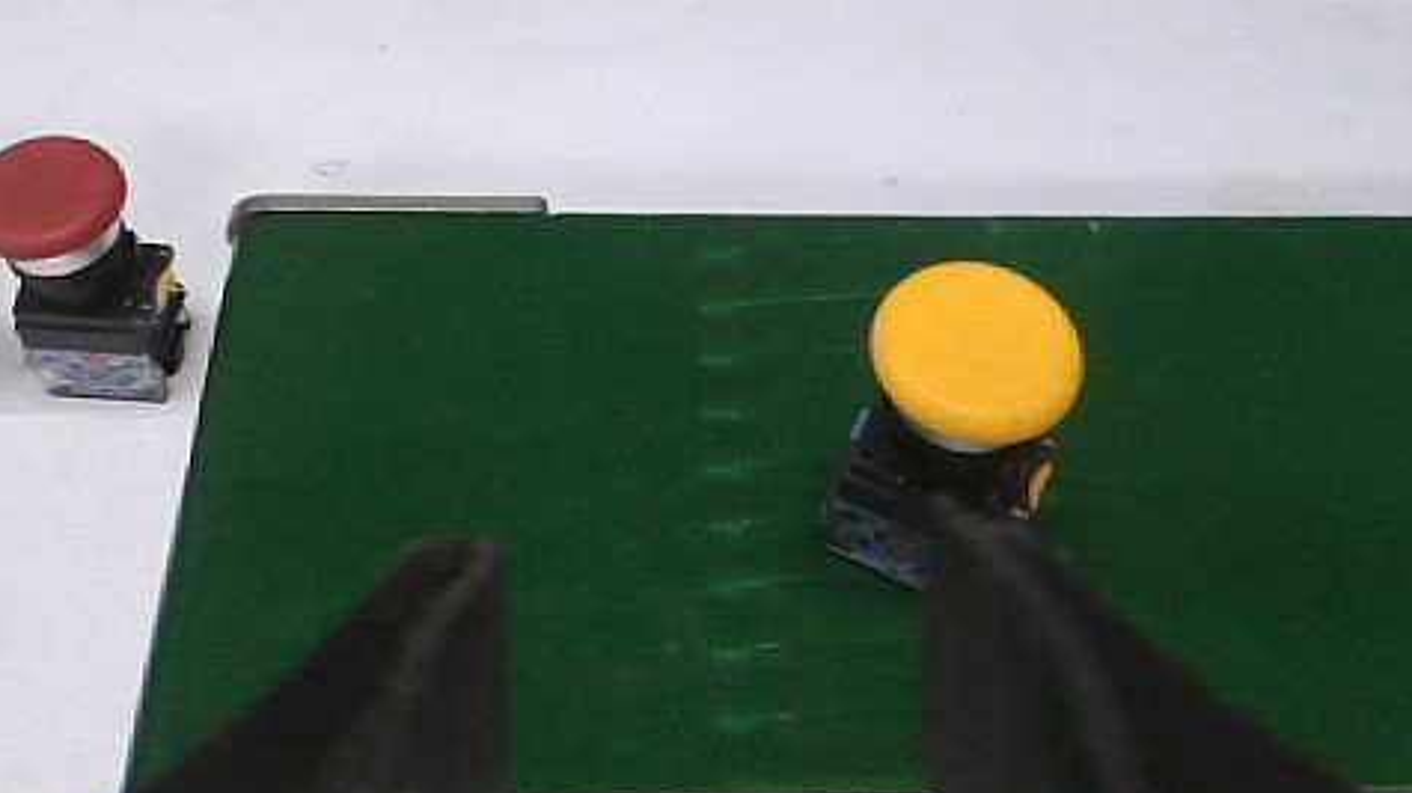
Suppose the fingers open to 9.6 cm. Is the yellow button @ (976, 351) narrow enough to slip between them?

Yes

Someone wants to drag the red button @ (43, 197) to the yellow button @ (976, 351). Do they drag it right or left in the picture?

Right

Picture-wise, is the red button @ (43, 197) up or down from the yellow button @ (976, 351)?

Up

